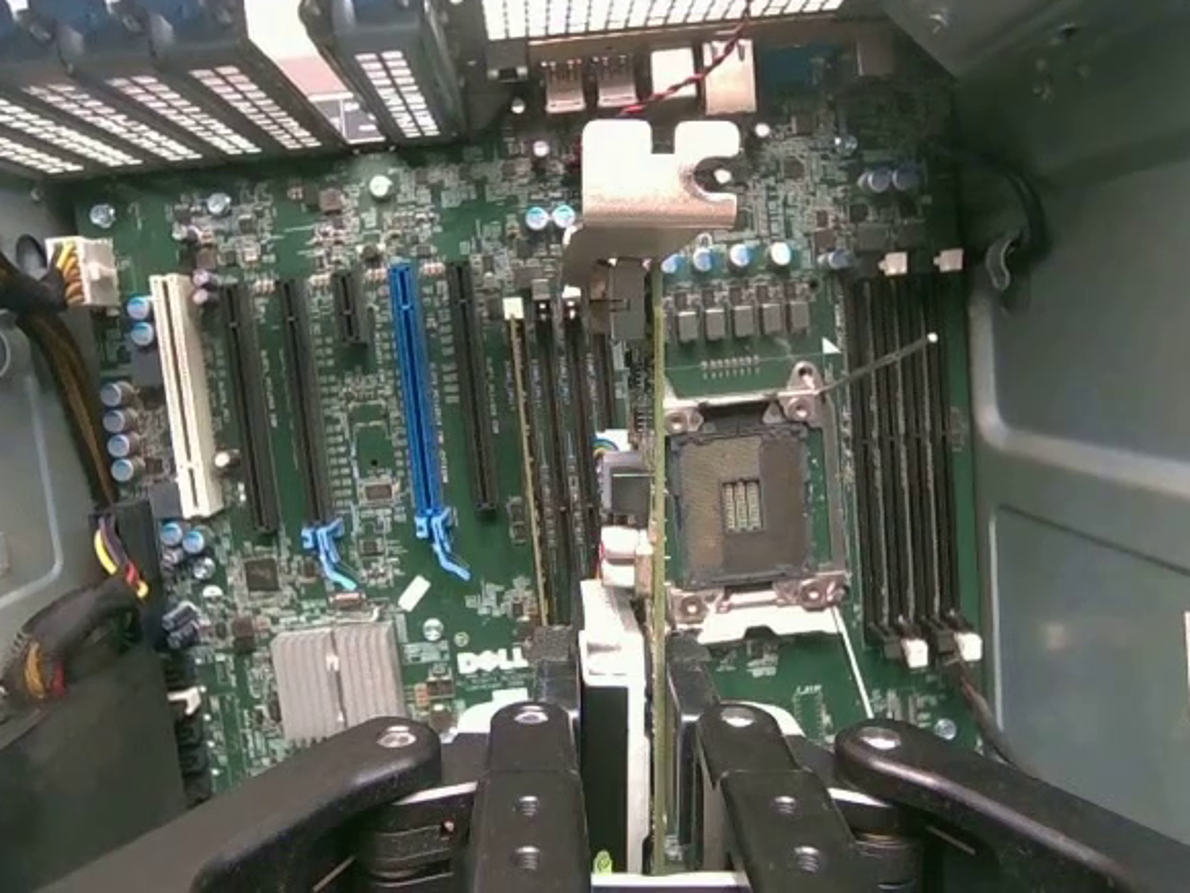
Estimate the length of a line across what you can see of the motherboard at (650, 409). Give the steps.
Actual span ≈ 31.9 cm
Endpoints: (109, 442), (967, 391)
Span in the image = sqrt((967 - 109)^2 + (442 - 391)^2) = 860 px
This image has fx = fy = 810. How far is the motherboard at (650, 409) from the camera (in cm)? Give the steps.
Depth = focal length * actual span / span in the image = 810 * 31.9 / 860 = 30.0 cm
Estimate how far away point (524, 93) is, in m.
0.281
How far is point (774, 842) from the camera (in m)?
0.080
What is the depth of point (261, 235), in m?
0.291
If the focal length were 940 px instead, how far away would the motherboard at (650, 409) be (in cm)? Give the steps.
Depth = focal length * actual span / span in the image = 940 * 31.9 / 860 = 34.9 cm
